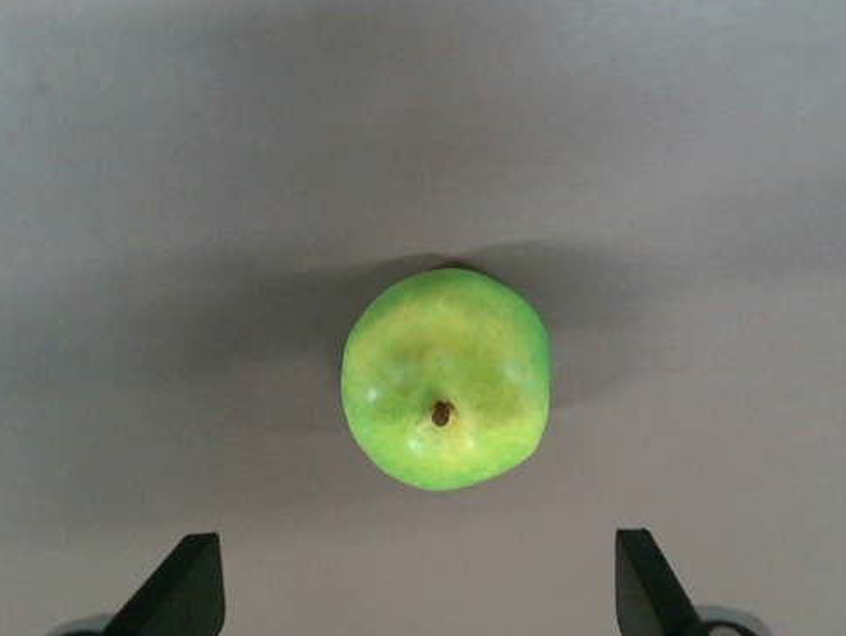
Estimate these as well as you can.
width across the apple located at x=446, y=374 ... 75 mm
